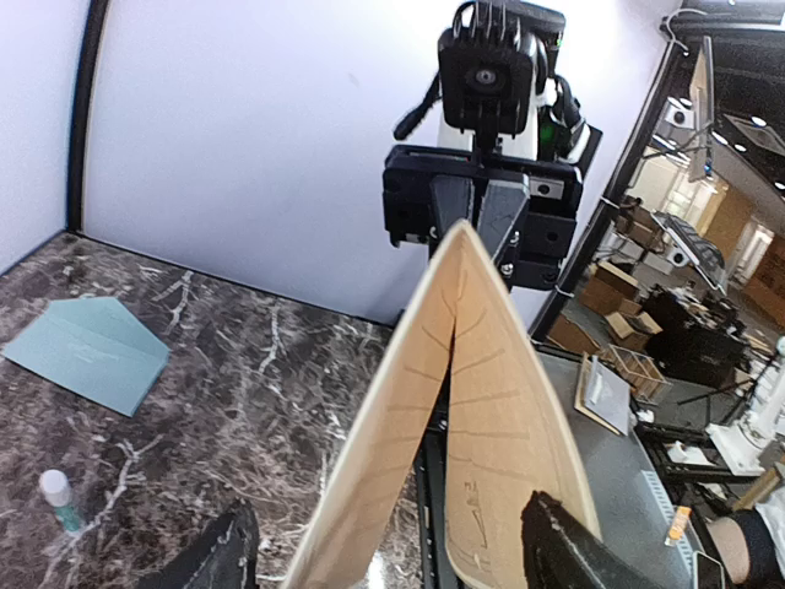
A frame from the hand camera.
My hand camera: how far up or down to the small white glue stick at <54, 491> from my aim (inches)? Answer: Down by 5.9 inches
In this picture, the small white glue stick at <54, 491> is left of the gripper or right? Answer: Left
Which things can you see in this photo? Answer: There is a dark marbled tabletop, a light blue envelope-shaped piece, a small white-capped tube, a tan folded piece with drawn lines, black robot grippers, white panels, and a cluttered room with cardboard boxes.
Compute the distance along the gripper's forward axis from the finger tips to the small white glue stick at <54, 491>. Measure in inches. Answer: 3.6 inches
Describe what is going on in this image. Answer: Black grippers hold a tan, pointed, folded piece with lines drawn on it above a dark marbled table, with white panels behind and a cluttered room to the right.
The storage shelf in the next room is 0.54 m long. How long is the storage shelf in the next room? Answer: The storage shelf in the next room is 0.54 m long.
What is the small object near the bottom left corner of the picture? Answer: It looks like a small glue stick with a white cap and a teal-green body.
